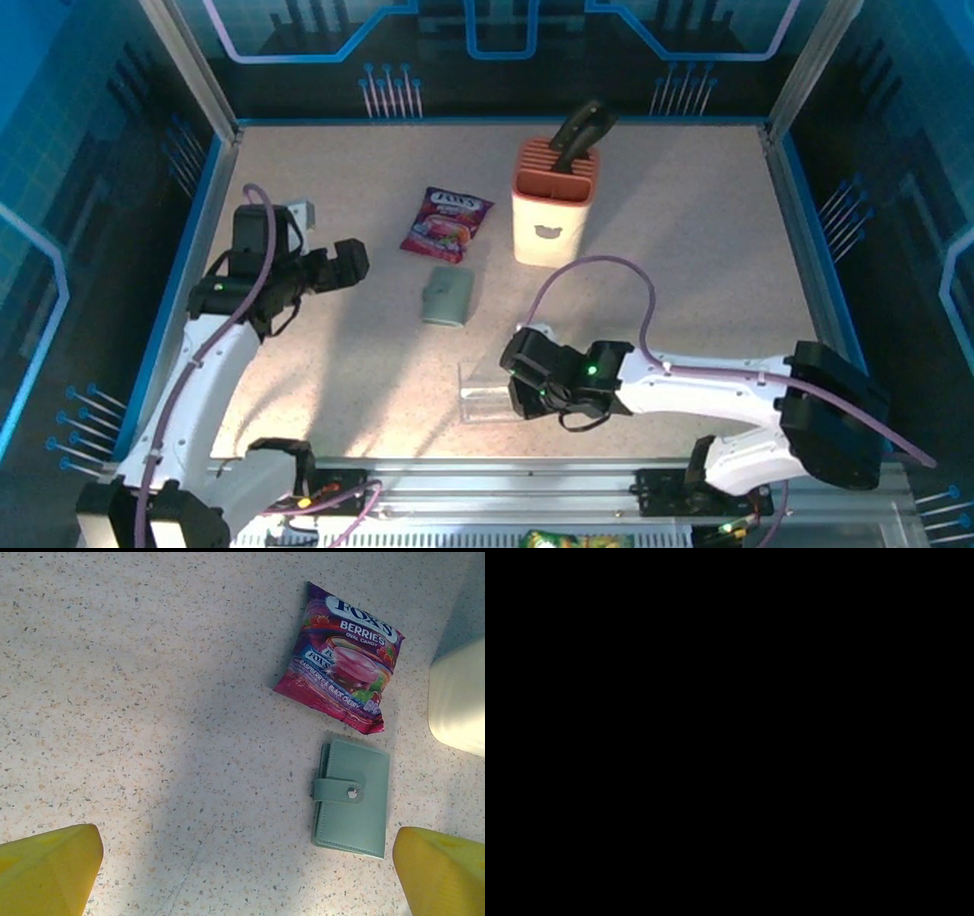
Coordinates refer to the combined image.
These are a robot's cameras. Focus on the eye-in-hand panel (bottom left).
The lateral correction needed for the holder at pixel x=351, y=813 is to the right.
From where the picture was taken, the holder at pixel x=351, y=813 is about twenty-eight centimetres away.
